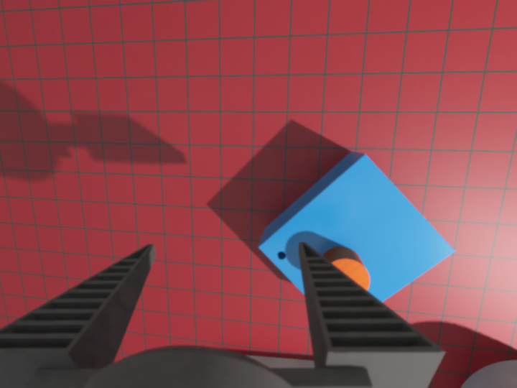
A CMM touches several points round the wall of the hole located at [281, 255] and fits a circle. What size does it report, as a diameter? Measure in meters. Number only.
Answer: 0.006
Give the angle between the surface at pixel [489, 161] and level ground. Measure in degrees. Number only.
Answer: 0
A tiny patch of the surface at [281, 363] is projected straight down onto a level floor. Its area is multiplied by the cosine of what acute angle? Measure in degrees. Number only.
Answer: 90
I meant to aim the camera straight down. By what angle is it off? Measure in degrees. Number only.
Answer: 14
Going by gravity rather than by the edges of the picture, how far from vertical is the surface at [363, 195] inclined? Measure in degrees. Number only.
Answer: 90
